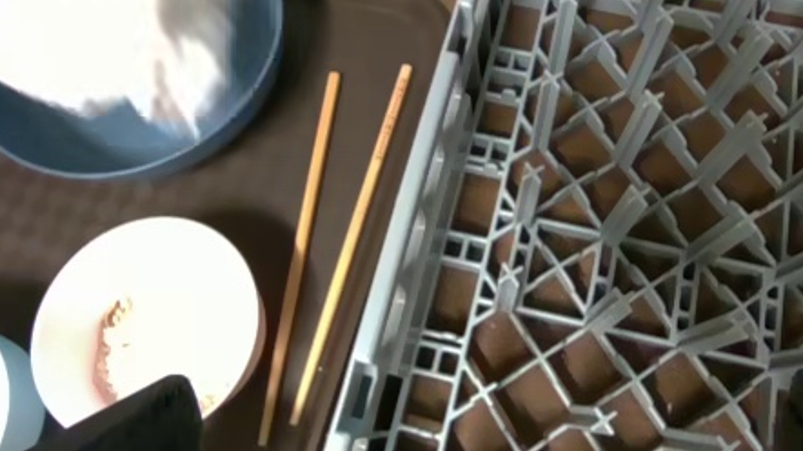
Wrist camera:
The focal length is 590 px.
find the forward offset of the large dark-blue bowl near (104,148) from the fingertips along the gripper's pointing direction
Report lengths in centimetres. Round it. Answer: 30 centimetres.
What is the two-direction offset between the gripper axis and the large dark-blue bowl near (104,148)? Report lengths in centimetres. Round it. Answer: Left 25 centimetres, down 6 centimetres.
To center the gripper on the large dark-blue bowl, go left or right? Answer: Left.
